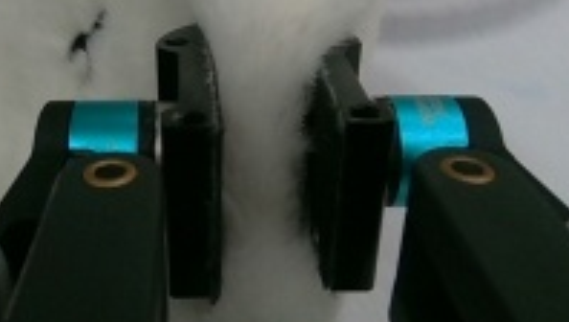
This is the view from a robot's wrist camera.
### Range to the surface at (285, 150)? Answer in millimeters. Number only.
101

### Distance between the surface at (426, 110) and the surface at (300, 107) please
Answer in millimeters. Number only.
19

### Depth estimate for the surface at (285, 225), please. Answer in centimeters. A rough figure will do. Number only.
10

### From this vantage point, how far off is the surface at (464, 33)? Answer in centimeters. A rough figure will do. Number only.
21

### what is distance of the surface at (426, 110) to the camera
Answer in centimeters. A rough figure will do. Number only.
9

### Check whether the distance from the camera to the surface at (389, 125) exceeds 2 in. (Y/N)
Y

